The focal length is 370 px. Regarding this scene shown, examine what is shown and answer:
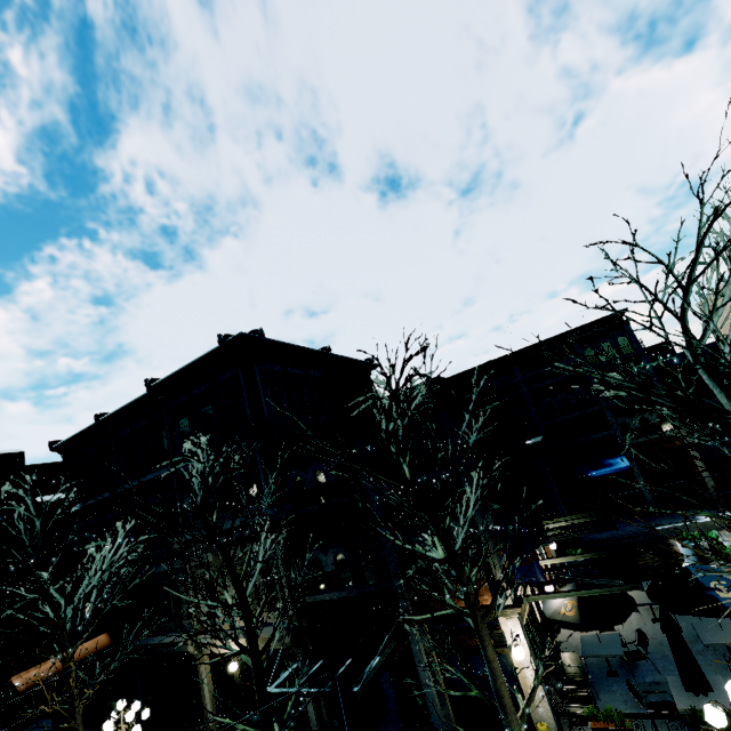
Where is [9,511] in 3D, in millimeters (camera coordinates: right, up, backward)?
(-22191, -9083, -22797)

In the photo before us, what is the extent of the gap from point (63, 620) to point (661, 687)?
18.2 metres

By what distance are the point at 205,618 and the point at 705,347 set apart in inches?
487

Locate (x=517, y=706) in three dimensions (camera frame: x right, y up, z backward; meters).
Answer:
(4.00, -8.94, -9.59)

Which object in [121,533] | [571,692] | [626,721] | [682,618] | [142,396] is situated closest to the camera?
[626,721]

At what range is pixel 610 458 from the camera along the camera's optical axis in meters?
22.0

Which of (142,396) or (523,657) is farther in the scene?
(142,396)

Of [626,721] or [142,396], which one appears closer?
[626,721]

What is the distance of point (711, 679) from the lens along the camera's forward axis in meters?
8.75

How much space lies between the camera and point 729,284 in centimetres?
511

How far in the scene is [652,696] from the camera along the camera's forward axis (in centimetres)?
986

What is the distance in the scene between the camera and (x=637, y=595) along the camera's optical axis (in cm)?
1324

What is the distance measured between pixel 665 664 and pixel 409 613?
25.3 feet

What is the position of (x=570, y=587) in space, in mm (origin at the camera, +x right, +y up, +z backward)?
(6560, -7109, -11695)

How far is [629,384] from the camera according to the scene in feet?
18.8

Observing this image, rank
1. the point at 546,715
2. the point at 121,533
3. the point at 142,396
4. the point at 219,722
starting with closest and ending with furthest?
1. the point at 546,715
2. the point at 219,722
3. the point at 121,533
4. the point at 142,396

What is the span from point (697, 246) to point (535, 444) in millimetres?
17982

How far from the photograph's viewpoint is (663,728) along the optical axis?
29.1ft

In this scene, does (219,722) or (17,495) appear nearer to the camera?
(219,722)

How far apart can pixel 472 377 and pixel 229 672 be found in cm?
2155

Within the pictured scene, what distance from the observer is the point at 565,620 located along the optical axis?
10828 millimetres

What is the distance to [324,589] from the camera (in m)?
12.6

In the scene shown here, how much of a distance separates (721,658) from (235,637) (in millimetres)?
13411
